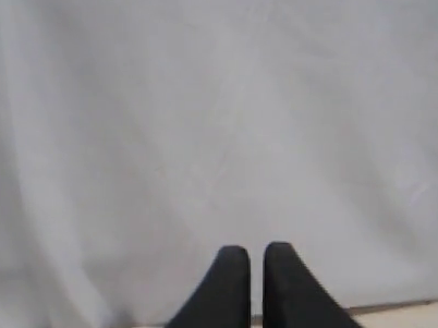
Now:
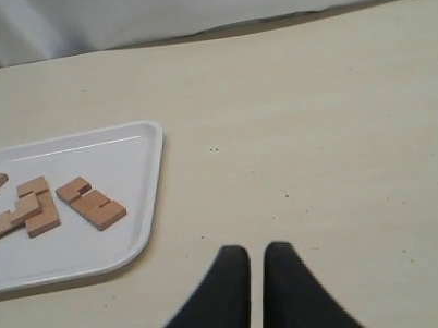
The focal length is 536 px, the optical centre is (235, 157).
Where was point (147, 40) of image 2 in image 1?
hidden
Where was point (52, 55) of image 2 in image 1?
[100, 327]
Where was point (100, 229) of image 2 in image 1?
out of view
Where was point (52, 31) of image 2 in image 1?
[104, 305]
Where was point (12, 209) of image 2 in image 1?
out of view
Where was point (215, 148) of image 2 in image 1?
out of view
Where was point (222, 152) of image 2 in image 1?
out of view
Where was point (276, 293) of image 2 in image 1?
on the gripper
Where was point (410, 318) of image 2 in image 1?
out of view
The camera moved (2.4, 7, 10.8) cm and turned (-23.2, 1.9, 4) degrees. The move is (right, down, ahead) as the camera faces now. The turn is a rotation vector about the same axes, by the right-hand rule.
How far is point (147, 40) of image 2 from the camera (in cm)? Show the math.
Match in image 1: hidden, so can't triangulate
Estimated depth: about 71.6 cm
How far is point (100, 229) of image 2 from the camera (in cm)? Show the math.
Match in image 1: out of view, so can't triangulate
Estimated depth: about 41.7 cm
